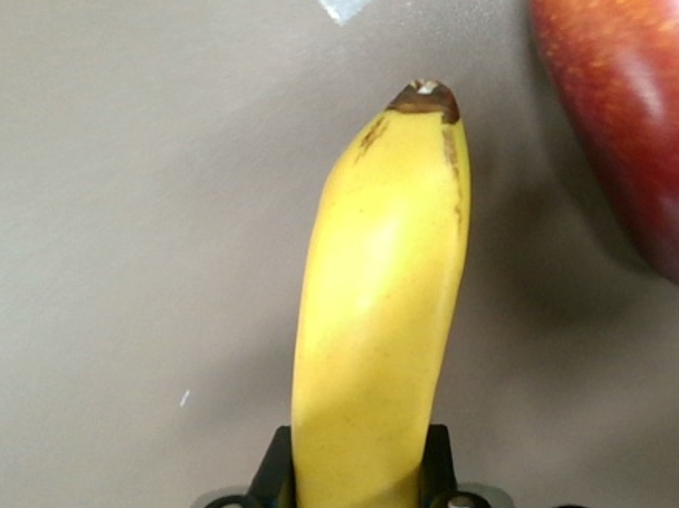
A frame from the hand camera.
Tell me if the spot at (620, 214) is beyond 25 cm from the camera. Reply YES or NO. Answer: NO
